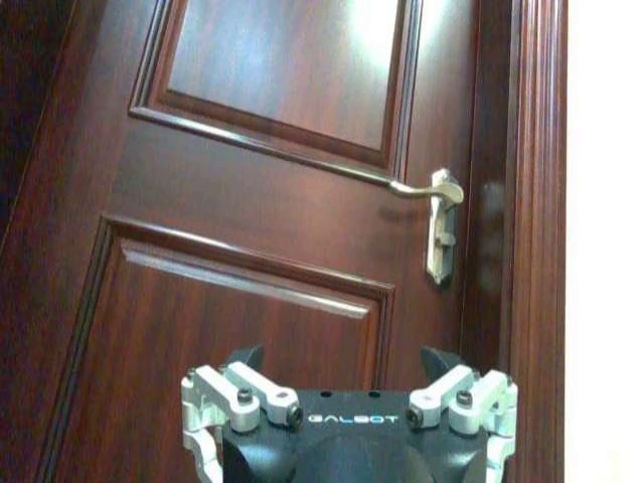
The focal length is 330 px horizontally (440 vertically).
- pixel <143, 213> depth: 48.1 cm.
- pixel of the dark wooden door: <252, 201>
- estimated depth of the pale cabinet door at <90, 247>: Not found.
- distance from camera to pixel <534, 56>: 48.7 cm.
